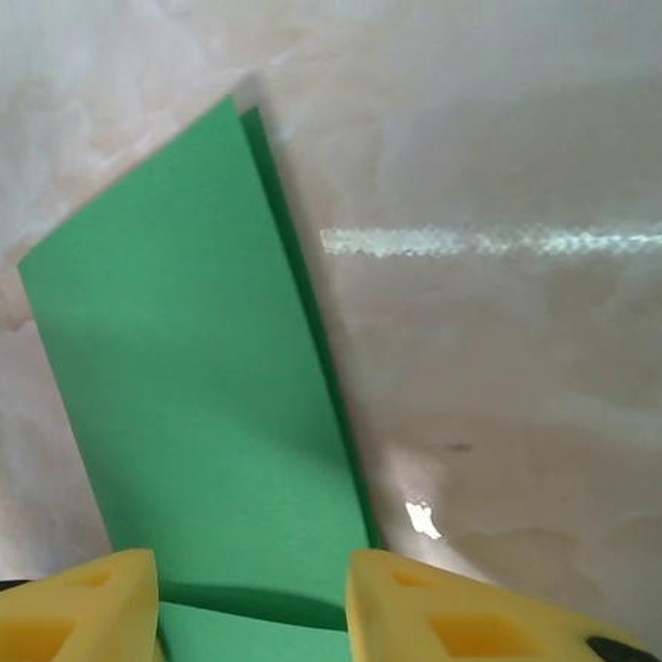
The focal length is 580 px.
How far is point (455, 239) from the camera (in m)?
0.087
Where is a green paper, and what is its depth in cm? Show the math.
Position in the image: (163, 292)
Endpoints: (123, 178), (264, 589)
Apparent size = √((264 − 123)² + (589 − 178)²) = 435 px
Actual size ≈ 9.9 cm
Depth = focal length × actual size / apparent size = 580 × 9.9 / 435 = 13.2 cm
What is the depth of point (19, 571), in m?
0.222
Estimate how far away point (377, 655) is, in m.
0.074
